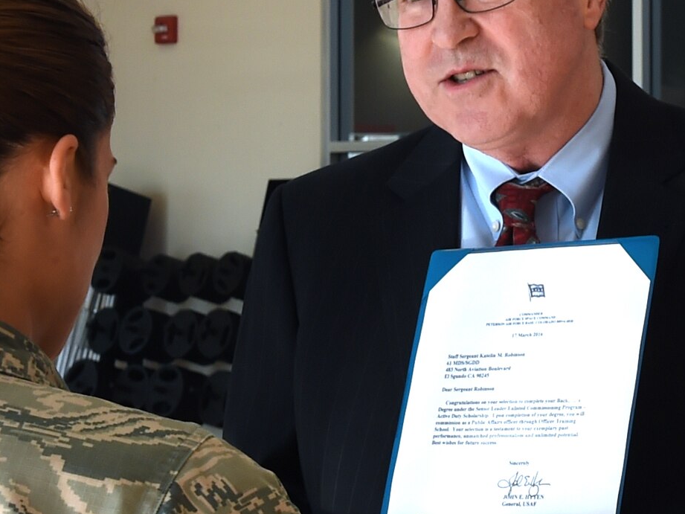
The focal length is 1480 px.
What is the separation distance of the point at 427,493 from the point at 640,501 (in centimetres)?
30

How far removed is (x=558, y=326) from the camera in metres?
1.43

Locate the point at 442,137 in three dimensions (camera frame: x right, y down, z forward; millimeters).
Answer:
(124, -148, 1852)

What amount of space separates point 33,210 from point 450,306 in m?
0.51

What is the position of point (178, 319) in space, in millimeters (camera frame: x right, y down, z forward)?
(-847, 323, 7636)

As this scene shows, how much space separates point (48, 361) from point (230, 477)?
0.23 metres

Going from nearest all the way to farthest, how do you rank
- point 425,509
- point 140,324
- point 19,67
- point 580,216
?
point 19,67, point 425,509, point 580,216, point 140,324

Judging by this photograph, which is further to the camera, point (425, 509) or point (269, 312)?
point (269, 312)

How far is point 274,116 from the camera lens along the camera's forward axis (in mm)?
7711

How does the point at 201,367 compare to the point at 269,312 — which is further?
the point at 201,367

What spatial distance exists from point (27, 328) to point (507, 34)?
2.51ft

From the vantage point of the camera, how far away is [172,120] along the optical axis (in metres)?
8.08

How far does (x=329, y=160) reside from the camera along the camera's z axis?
7.56m

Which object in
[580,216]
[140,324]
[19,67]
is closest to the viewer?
[19,67]

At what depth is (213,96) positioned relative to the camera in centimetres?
792

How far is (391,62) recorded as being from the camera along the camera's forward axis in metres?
7.51

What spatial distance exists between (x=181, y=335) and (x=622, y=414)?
250 inches

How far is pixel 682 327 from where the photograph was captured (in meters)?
1.63

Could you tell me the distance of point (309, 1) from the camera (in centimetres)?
762

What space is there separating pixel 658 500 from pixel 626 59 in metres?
5.42

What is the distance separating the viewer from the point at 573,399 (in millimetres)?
1395

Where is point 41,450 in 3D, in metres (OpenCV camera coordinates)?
(-0.20, 0.13, 0.98)
